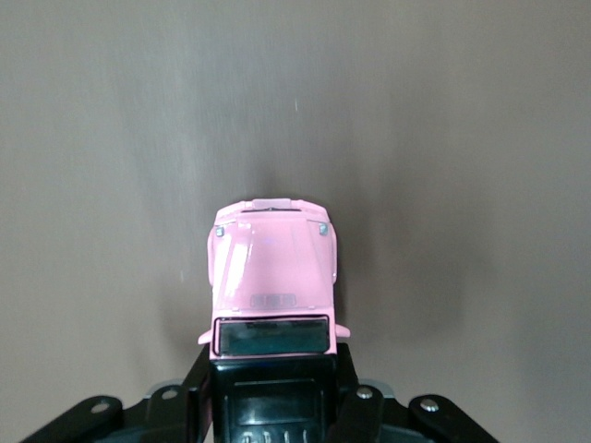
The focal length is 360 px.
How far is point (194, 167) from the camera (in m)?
0.150
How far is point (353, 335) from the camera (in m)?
0.161
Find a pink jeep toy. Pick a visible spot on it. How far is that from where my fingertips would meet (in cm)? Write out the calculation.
Where the fingertips would meet: at (275, 360), depth ~ 16.4 cm
Pink jeep toy: at (271, 246), depth ~ 13.8 cm
Forward = object depth - fingertip depth = 13.8 - 16.4 = -2.6 cm
Right of the fingertips ~ 0.0 cm
Down from the fingertips ~ -5.4 cm
Distance = sqrt(forward**2 + right**2 + down**2) = sqrt((-2.6)**2 + 0.0**2 + (-5.4)**2) = 6.0 cm
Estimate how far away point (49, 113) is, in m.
0.146
